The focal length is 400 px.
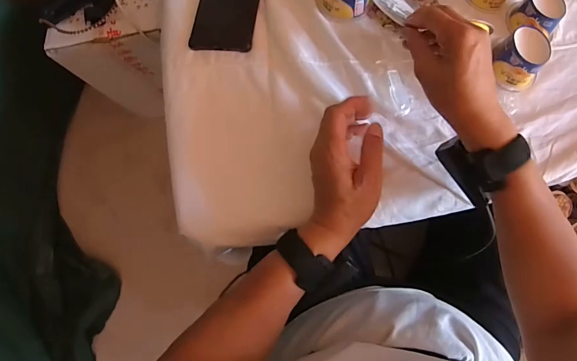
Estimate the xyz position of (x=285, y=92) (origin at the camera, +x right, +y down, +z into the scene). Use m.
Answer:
(-0.004, -0.095, 0.427)

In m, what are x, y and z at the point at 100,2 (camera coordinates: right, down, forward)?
(-0.307, -0.268, 0.534)

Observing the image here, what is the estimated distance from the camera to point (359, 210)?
1.144ft

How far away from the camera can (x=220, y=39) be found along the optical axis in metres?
0.438

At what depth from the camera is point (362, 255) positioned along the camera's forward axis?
51.3cm

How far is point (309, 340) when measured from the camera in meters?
0.408

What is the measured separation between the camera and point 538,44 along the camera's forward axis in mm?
350

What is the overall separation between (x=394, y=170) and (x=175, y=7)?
1.093 feet

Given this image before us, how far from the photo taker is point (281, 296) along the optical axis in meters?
0.345

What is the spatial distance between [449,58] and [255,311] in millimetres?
264

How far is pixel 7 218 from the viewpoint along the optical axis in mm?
876

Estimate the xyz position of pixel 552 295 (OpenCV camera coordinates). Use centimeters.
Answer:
(20.3, 9.6, 25.5)

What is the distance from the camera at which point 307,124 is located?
16.52 inches

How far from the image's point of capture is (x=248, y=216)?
41.1 centimetres
